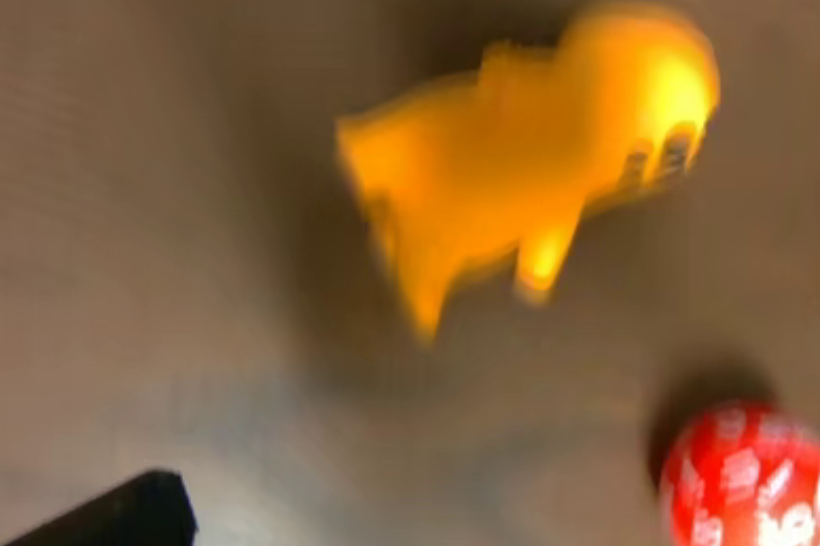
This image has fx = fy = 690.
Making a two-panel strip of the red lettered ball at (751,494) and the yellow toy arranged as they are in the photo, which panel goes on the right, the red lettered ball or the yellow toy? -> the red lettered ball
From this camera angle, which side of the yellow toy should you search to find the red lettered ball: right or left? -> right
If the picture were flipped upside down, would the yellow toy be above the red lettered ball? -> no
